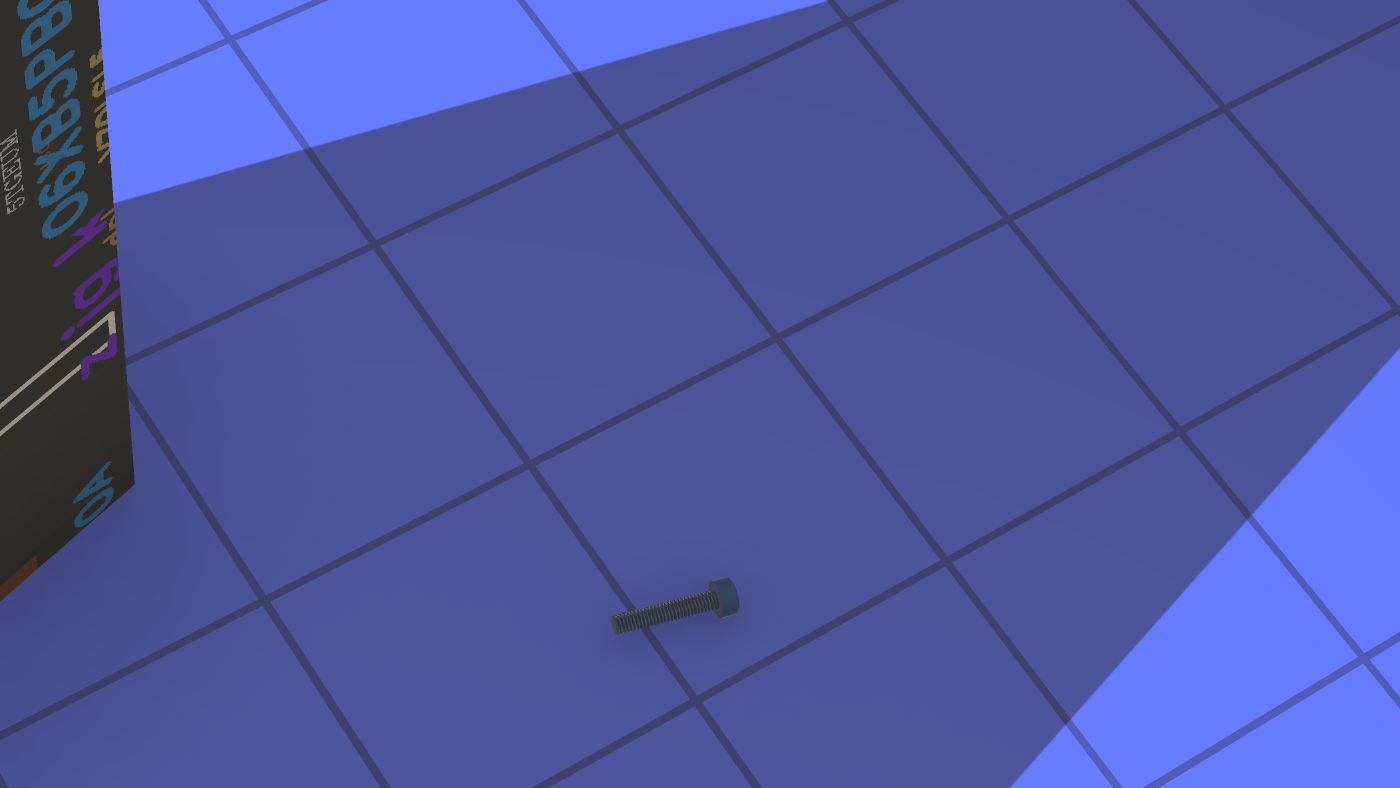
camera to the bolt at (680, 608) distance pls Answer: 0.461 m
From the camera's point of view, is point (113, 94) or point (25, 68) farther away? Answer: point (113, 94)
please estimate depth for point (10, 12) Answer: 0.354 m
Which sits in front relative to the camera, point (52, 195) or point (1212, 382)? Answer: point (52, 195)
distance from camera to point (74, 107)? Answer: 0.379 m
At what distance from the camera does point (11, 101) appear? Answer: 0.366 m
need distance point (113, 94) to the bolt at (680, 608) Answer: 0.125 m
